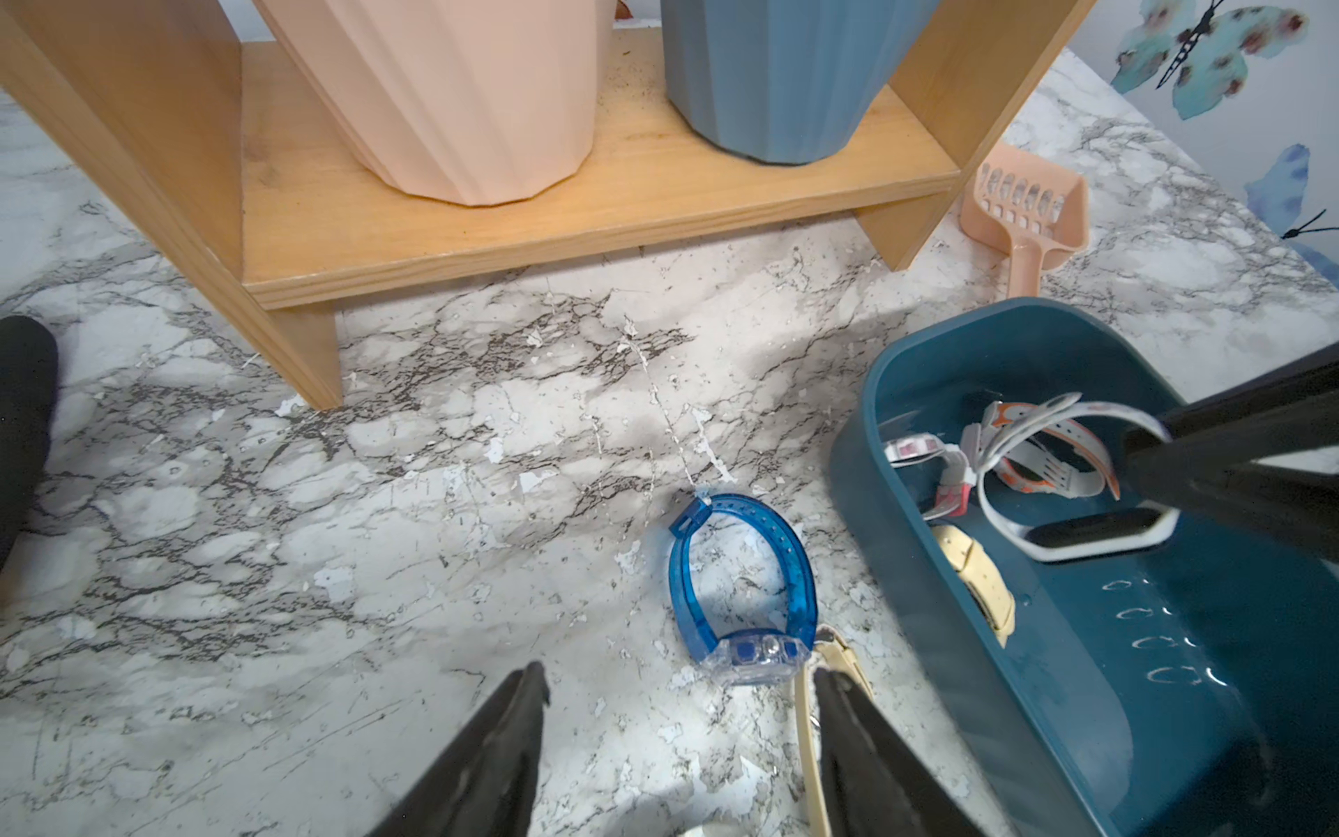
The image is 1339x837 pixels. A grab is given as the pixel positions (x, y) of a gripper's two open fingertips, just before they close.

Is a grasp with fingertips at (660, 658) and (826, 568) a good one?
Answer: No

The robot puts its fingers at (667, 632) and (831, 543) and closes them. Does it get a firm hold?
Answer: No

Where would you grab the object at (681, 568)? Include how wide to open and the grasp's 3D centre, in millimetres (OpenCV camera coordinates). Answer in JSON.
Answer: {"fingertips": [[683, 497], [799, 684]], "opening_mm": 90, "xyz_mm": [28, 68, 214]}

